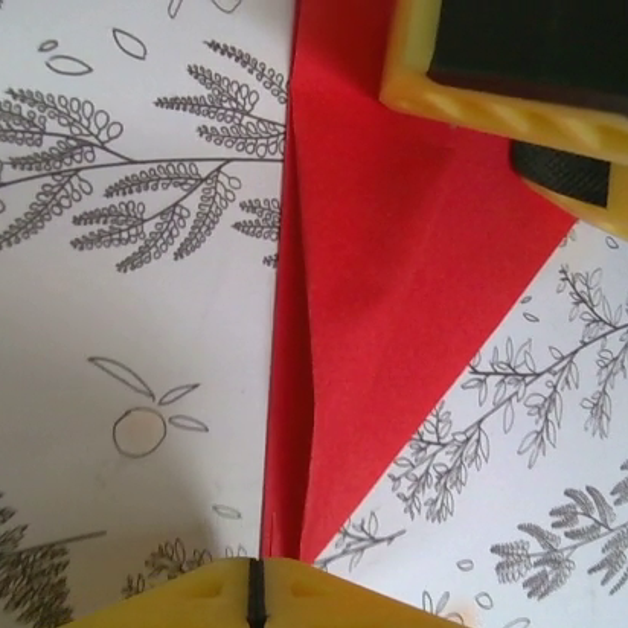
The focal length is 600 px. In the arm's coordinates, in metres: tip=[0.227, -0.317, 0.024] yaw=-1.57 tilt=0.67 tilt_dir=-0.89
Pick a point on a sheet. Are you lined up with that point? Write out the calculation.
Sheet: at (551, 511)
Going straight down, the gripper lands at: (228, 564)
Gap right in the picture ≈ 0.091 m
Gap up in the picture ≈ -0.006 m (measured parallel to the ground, though from here the point appears above the landing spot)
Picture right, in the arm's axes = (cos(yaw), sin(yaw)) = (cos(-1.57), sin(-1.57)) = (0.001, -1.000)
Picture up, in the arm's axes = (-sin(yaw), cos(yaw)) = (1.000, 0.001)
Move = gap right × picture right + gap up × picture up = 0.091 × (0.001, -1.000) + (-0.006) × (1.000, 0.001) = (-0.006, -0.091) m
Goal = tip + move = (0.227, -0.317) + (-0.006, -0.091) = (0.221, -0.408) m
Length of the move = √((-0.006)² + (-0.091)²) = 0.091 m
Lined up (within 0.02 m)? 0.091 ≥ 0.02, so no
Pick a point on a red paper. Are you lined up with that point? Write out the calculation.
Red paper: at (415, 237)
Going straight down, the gripper lands at: (228, 564)
Gap right in the picture ≈ 0.040 m
Gap up in the picture ≈ 0.058 m
Picture right, in the arm's axes = (cos(yaw), sin(yaw)) = (cos(-1.57), sin(-1.57)) = (0.001, -1.000)
Picture up, in the arm's axes = (-sin(yaw), cos(yaw)) = (1.000, 0.001)
Move = gap right × picture right + gap up × picture up = 0.040 × (0.001, -1.000) + 0.058 × (1.000, 0.001) = (0.058, -0.040) m
Goal = tip + move = (0.227, -0.317) + (0.058, -0.040) = (0.285, -0.357) m
Length of the move = √(0.058² + (-0.040)²) = 0.070 m
Lined up (within 0.02 m)? 0.070 ≥ 0.02, so no
